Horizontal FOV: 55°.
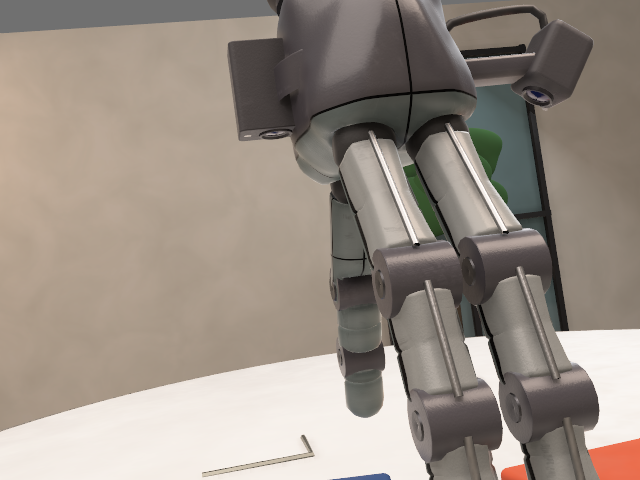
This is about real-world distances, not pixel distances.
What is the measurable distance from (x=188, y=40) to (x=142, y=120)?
0.578m

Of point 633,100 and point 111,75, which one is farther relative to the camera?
point 633,100

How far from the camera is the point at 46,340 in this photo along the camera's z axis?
3.531m

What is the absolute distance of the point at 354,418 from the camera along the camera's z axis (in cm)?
81.9

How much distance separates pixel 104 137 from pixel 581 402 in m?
3.833

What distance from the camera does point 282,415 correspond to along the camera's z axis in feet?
2.934

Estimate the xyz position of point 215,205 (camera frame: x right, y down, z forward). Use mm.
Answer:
(-637, -210, 3735)

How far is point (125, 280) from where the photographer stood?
3.622m

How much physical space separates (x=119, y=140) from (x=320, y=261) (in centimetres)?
141.7

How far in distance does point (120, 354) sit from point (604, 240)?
319.7 cm

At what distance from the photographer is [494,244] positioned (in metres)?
0.148

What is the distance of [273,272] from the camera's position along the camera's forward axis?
3.760m

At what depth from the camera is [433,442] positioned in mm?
128

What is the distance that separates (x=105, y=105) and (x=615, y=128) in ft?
10.992

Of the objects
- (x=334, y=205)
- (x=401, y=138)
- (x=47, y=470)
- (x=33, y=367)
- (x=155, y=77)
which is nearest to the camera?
(x=401, y=138)

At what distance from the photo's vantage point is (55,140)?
3619 mm

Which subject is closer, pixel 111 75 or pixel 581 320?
pixel 111 75

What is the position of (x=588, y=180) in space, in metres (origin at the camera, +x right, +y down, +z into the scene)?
(1.811, -0.401, 4.131)

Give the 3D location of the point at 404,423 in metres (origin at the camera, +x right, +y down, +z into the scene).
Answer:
(0.105, 0.228, 0.760)

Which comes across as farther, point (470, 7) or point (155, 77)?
point (470, 7)

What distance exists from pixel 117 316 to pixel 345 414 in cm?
302.0

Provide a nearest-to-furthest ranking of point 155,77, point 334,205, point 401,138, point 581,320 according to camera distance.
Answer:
point 401,138
point 334,205
point 155,77
point 581,320

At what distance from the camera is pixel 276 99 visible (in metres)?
0.203
